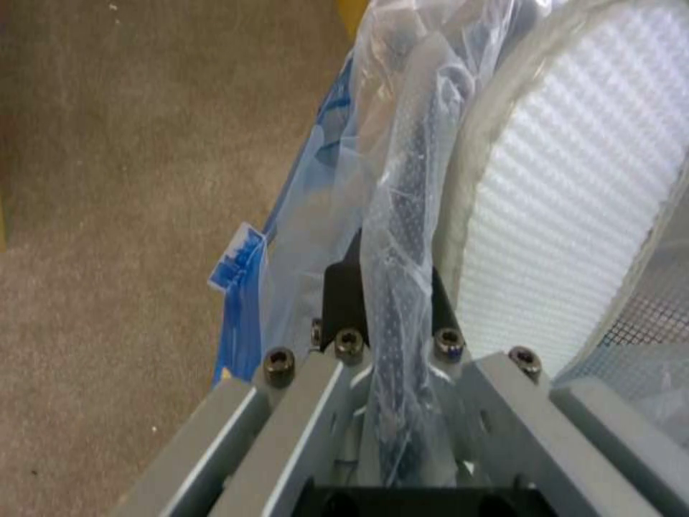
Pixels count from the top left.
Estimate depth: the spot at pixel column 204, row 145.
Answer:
About 59.1 cm.
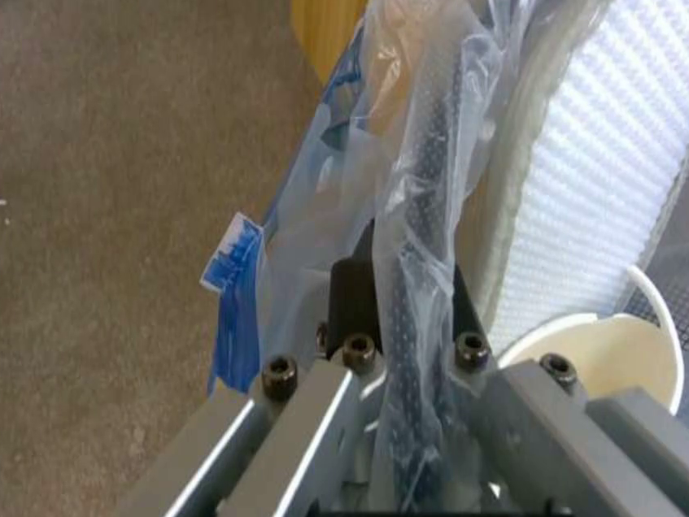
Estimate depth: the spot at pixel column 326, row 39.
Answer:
About 58.6 cm.
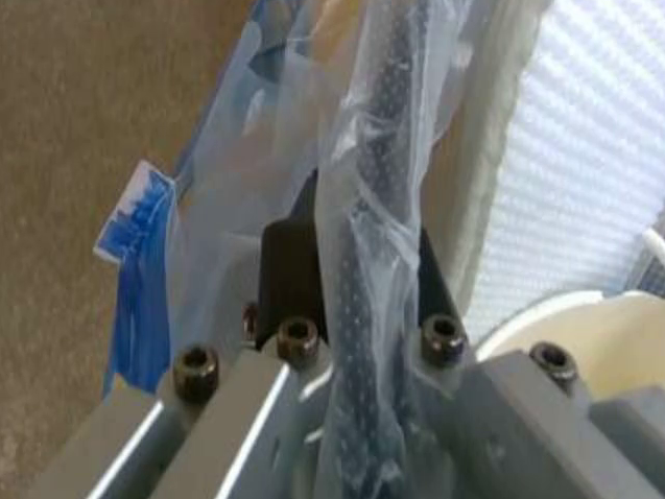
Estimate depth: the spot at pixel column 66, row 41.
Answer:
About 56.5 cm.
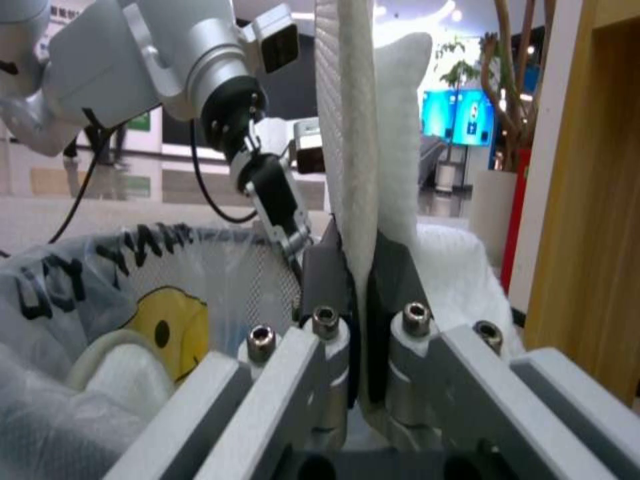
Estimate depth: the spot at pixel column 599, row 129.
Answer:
About 65.5 cm.
